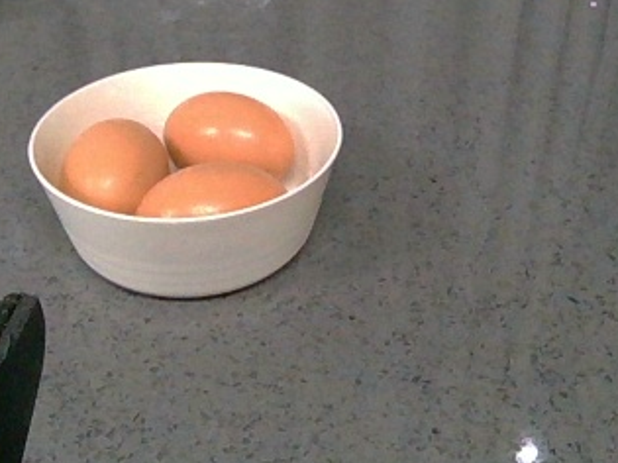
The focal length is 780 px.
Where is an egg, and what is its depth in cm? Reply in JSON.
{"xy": [206, 189], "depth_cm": 27.2}
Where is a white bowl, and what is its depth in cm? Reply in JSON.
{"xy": [193, 257], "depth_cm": 26.4}
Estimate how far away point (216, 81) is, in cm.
34.7
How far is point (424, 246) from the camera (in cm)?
31.6
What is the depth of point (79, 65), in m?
0.463
